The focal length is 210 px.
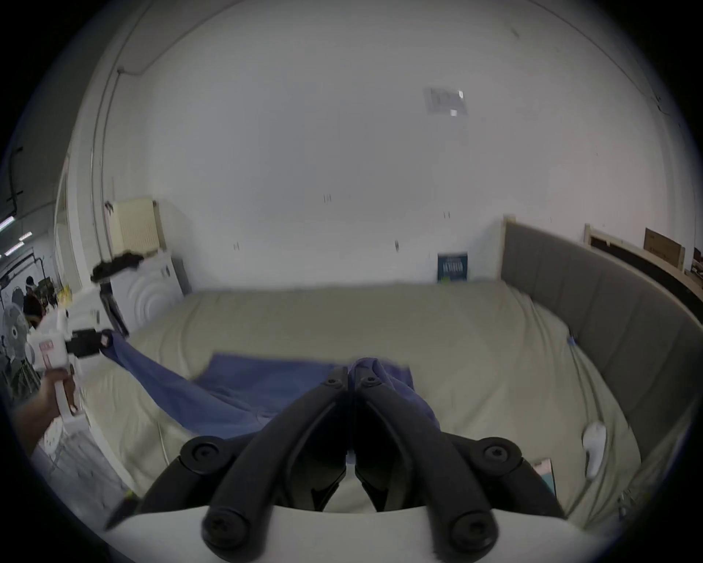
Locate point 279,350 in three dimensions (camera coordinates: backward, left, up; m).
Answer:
(-0.620, 0.231, -0.220)

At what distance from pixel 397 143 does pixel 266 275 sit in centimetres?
106.5

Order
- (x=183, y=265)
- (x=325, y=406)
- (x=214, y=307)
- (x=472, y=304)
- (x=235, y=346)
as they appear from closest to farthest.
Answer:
(x=325, y=406) < (x=235, y=346) < (x=472, y=304) < (x=214, y=307) < (x=183, y=265)

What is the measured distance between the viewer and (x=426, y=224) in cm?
100.2

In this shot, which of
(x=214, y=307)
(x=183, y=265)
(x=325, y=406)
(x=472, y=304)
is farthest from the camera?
(x=183, y=265)

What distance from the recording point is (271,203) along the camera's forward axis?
41.80 inches

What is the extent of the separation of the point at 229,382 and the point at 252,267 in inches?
34.99

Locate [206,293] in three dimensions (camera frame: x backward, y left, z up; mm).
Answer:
(-1165, 968, -75)

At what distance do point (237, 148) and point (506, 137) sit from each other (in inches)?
60.69

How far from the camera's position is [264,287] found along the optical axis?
1259mm

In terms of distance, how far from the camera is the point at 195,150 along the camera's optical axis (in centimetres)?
96.6

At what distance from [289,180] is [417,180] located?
2.197ft

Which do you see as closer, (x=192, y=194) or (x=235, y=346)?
(x=235, y=346)

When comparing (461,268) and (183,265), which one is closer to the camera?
(461,268)

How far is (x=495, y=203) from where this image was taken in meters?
0.894

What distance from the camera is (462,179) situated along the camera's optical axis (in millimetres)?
883

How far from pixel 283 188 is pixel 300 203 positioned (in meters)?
0.135

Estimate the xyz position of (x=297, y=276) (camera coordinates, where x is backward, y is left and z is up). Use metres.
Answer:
(-1.206, 0.320, 0.029)

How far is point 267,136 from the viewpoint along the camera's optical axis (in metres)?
0.917

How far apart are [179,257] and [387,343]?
1697mm

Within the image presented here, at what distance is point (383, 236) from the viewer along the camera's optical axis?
1.056 metres

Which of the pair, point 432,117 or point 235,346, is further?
point 432,117

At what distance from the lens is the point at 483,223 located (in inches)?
37.27
